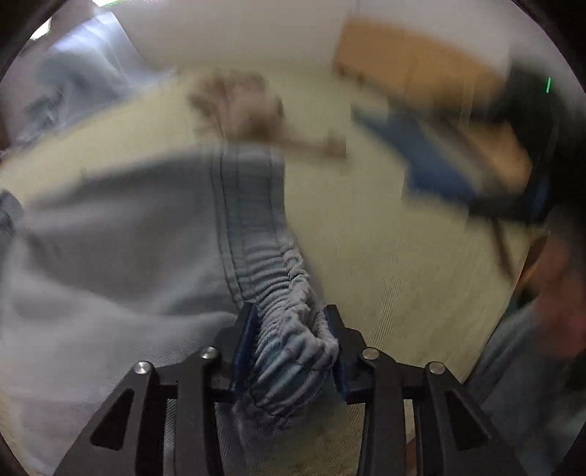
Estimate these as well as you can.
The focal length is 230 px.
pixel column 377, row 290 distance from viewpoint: 24.2 centimeters
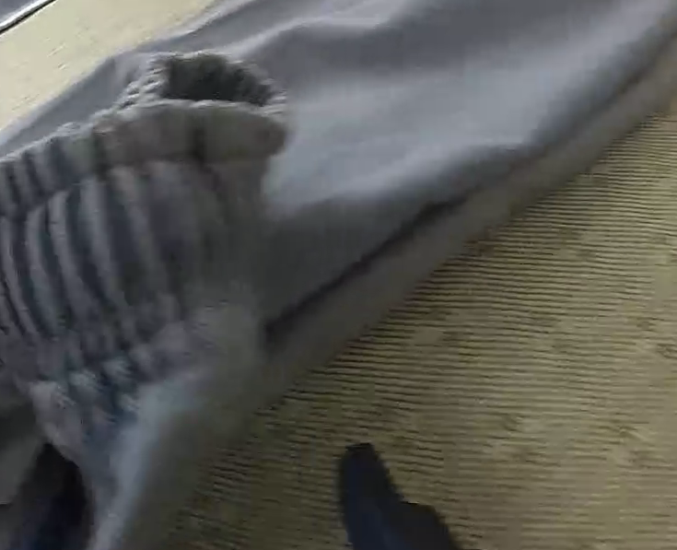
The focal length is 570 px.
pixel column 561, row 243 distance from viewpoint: 13.7 centimeters
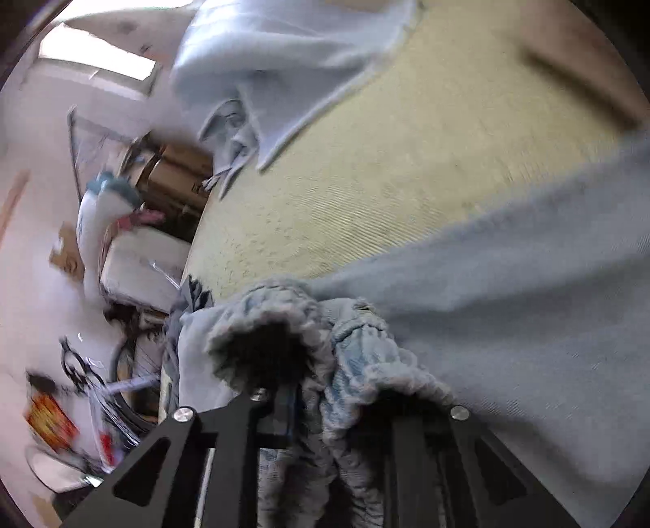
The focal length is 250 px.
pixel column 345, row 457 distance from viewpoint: 7.9 centimeters
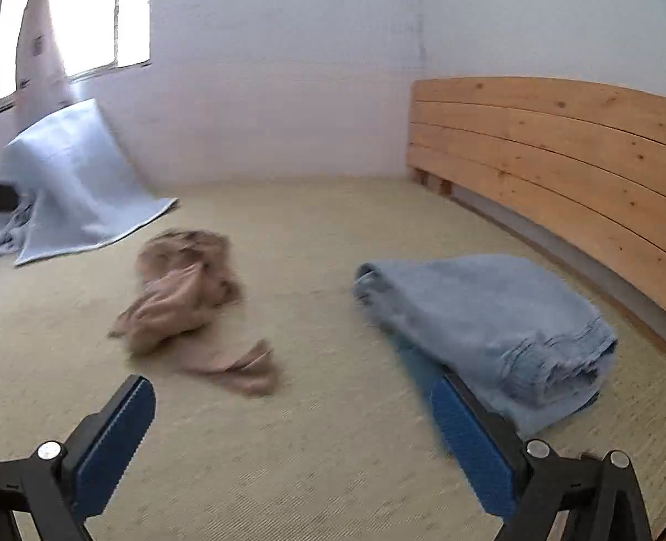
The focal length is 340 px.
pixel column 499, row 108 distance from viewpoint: 86.8 centimeters
